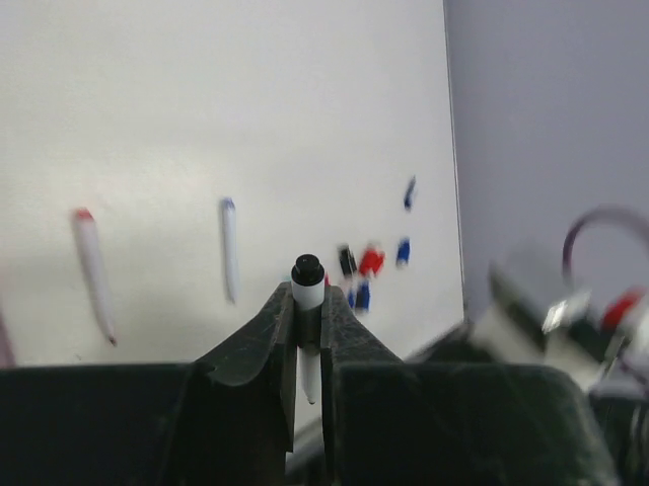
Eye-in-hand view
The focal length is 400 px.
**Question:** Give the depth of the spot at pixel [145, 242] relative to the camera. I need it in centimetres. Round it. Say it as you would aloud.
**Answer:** Twenty-eight centimetres.

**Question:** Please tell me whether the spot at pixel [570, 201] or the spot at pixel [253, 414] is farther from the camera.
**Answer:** The spot at pixel [570, 201].

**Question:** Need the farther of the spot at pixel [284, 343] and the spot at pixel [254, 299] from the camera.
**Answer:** The spot at pixel [254, 299].

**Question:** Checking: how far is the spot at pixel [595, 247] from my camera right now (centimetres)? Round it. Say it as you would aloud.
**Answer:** Sixty-two centimetres.

